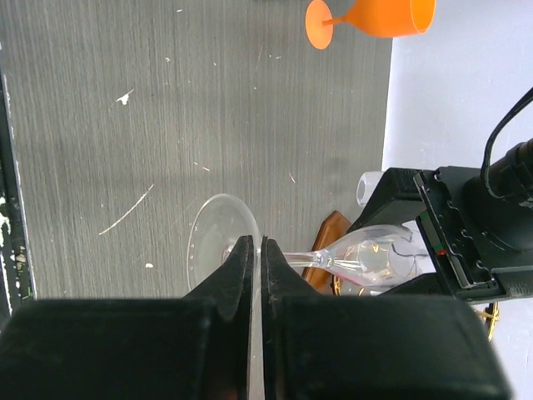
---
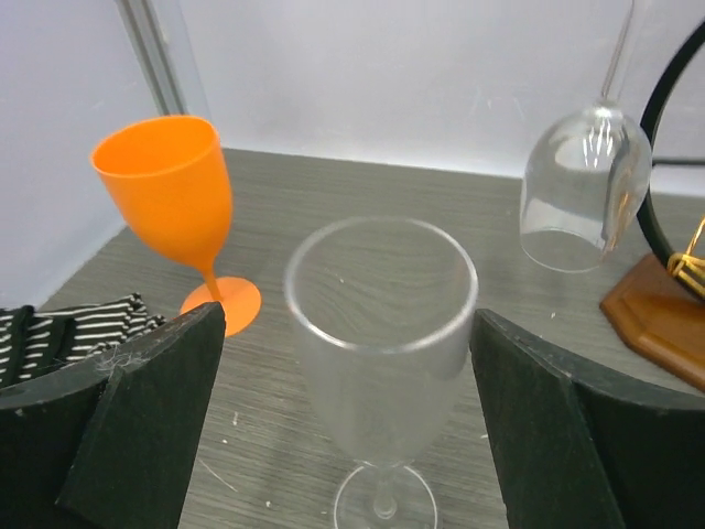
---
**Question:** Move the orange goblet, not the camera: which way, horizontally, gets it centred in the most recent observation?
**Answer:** Right.

